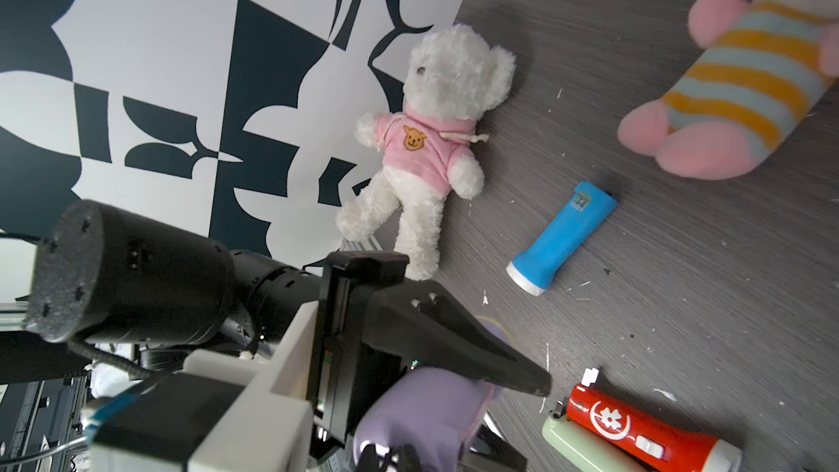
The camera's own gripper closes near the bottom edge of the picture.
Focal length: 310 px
sideways move needed to align with the blue flashlight at pixel column 531, row 269 (m)? Number only. Count right as positive.
0.144
What is the depth gap between the gripper fingertips and the blue flashlight at pixel column 531, row 269, along the approach direction only (m)? Number only.
0.246
How far into the scene is the red flashlight at pixel column 698, row 461, counting from the camera (m)? Number only.
0.229
